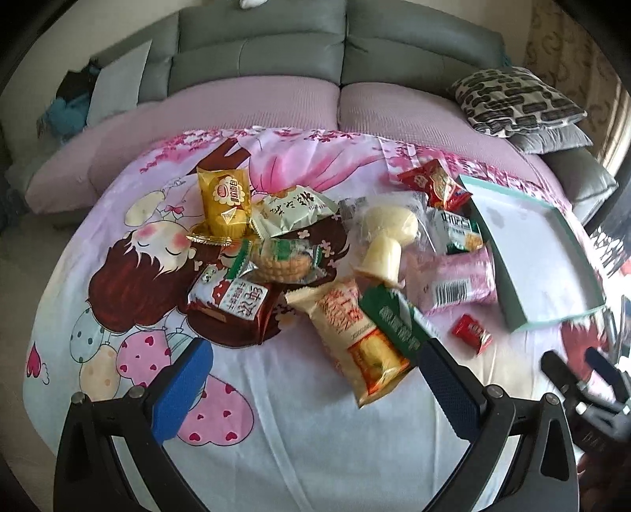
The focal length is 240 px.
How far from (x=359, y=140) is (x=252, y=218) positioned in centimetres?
25.0

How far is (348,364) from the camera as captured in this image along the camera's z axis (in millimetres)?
159

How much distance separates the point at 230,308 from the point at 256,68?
95.0 cm

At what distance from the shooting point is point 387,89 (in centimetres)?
61.2

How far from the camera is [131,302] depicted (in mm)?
188

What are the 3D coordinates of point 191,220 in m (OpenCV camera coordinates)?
(-0.139, -0.057, 0.245)

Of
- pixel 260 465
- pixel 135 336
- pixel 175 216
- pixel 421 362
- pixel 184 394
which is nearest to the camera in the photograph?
pixel 184 394

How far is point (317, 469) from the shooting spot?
0.13 m

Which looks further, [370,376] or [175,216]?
[175,216]

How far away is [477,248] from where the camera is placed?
213 mm

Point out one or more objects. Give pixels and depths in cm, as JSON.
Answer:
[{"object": "green packet", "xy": [394, 319], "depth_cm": 16.4}, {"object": "cartoon bedsheet", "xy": [275, 413], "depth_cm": 15.4}, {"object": "long yellow-orange bag", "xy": [355, 335], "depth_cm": 15.8}]

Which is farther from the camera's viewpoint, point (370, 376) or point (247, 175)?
point (247, 175)

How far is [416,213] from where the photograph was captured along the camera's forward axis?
0.729 ft

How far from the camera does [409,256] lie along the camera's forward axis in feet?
0.69

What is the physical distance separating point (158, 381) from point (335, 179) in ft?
0.96

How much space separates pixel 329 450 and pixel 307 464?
2.0 centimetres

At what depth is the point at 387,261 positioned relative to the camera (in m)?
0.19

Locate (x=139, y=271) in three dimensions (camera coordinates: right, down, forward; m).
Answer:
(-0.185, 0.001, 0.207)
